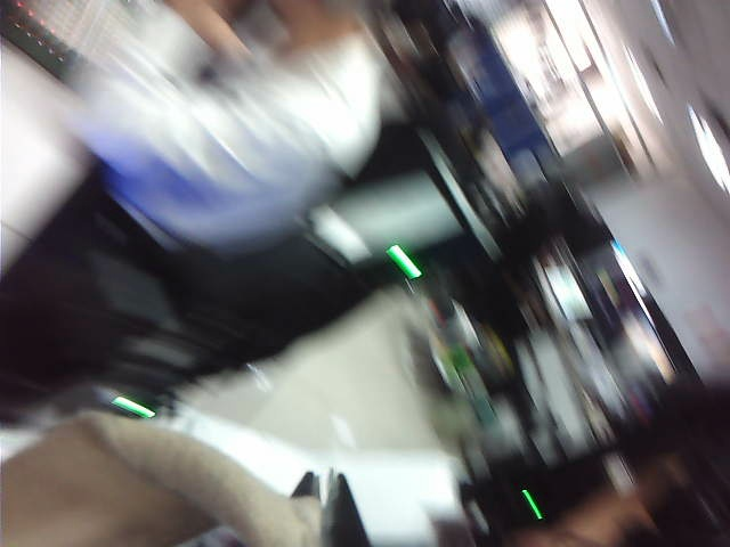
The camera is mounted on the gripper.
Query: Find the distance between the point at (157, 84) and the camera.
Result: Close to 66.8 centimetres.
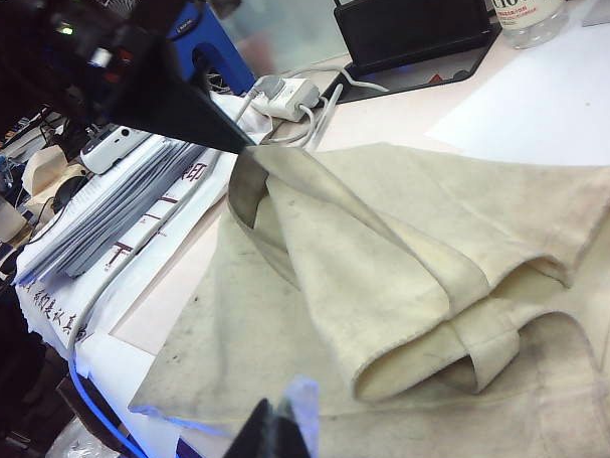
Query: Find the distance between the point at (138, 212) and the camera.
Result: Close to 71.1 centimetres.
